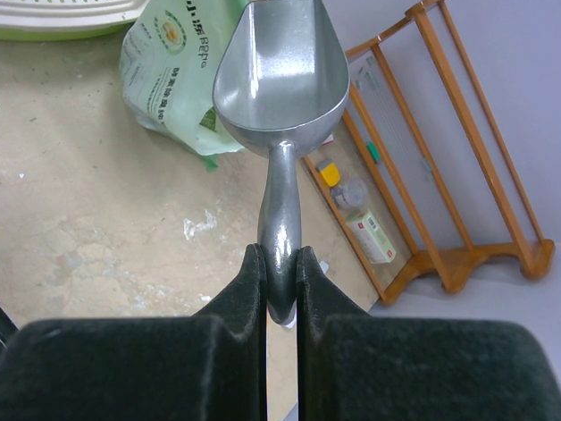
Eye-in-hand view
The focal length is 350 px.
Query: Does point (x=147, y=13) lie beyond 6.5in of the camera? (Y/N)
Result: Y.
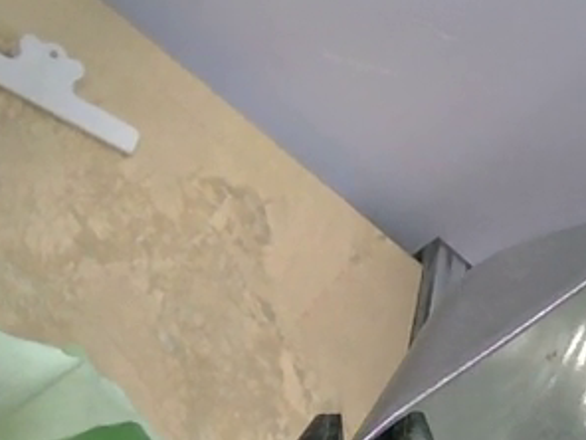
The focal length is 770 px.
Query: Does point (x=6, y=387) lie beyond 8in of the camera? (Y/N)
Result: Y.
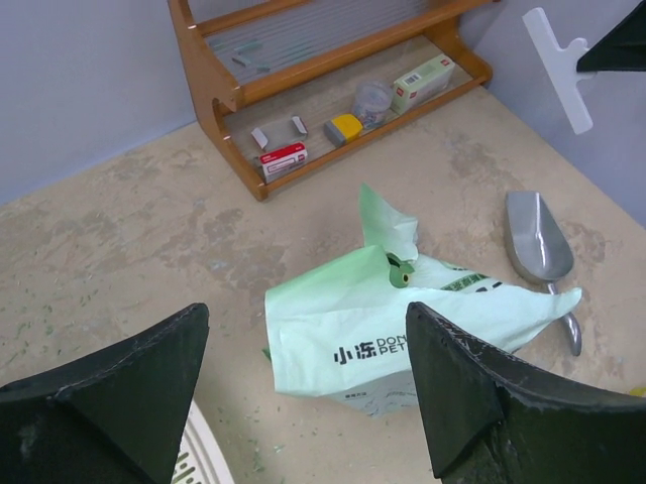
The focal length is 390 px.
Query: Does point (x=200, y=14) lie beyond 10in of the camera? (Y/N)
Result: Y.
